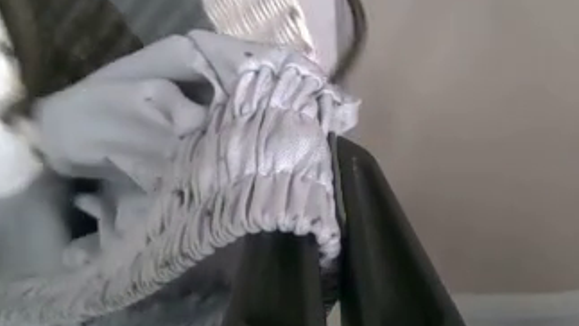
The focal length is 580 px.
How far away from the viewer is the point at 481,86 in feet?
3.430

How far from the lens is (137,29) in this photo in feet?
2.573

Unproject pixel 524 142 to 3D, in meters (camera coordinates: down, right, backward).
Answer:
(-0.034, 0.390, -0.973)

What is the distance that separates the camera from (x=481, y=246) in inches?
38.98

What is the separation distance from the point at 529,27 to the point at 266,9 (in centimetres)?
59.0

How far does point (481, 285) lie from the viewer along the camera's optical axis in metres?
0.981

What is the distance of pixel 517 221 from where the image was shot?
0.959 m

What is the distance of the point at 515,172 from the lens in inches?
38.41

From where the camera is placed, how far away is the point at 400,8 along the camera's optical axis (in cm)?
121.0

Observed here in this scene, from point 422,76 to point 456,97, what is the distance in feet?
0.306

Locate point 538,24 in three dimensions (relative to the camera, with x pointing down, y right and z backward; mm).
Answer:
(-235, 422, -994)

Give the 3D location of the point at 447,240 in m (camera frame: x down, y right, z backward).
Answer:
(0.139, 0.280, -1.035)

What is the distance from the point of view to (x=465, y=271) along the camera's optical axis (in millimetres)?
1001

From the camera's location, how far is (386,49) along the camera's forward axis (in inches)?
47.76
